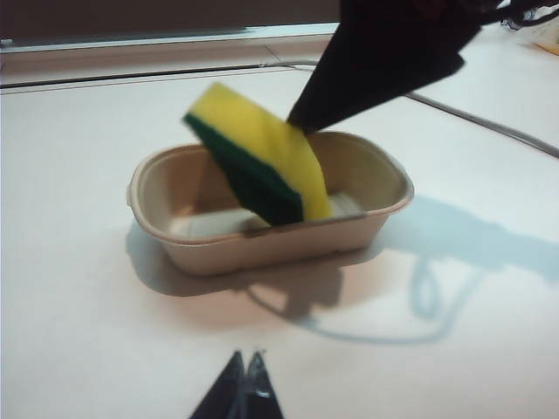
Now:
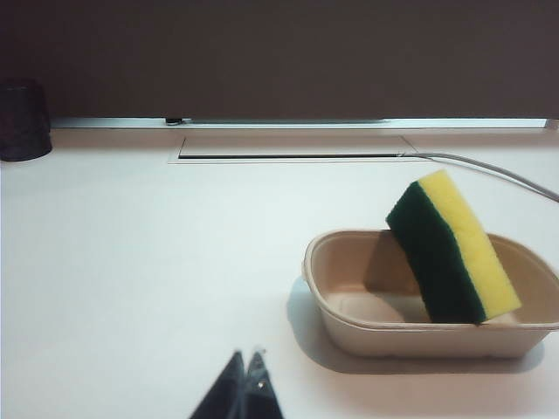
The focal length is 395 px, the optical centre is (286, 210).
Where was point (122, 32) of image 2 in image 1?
out of view
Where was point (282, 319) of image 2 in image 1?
[120, 253]
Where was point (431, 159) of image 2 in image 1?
[293, 67]
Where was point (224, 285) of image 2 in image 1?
[50, 228]
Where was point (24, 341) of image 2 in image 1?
out of view
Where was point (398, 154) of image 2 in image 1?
[260, 65]
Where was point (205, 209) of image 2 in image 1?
[28, 145]
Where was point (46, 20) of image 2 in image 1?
out of view
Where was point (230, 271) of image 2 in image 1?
[57, 211]
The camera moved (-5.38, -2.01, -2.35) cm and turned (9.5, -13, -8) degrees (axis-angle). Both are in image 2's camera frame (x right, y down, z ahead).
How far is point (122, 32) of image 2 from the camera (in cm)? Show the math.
In image 1: out of view, so can't triangulate
Depth ≈ 59.9 cm
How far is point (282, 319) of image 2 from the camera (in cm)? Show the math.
In image 1: (120, 253)
Lens distortion: small
Corrected for the turn = (120, 253) rotated by (-9.5, 13, 8) degrees = (206, 299)
Parallax in x = 206 - 282 = -76 px
Pixels from centre = 206 - 286 = -80 px
Depth = (focal length * move right - pixels from centre * move ahead) / parallax = (395 * (-5.38) - (-80) * (-2.35)) / (-76) = (-2125.1 - 188) / (-76) = -2313.1 / (-76) = 30.4 cm
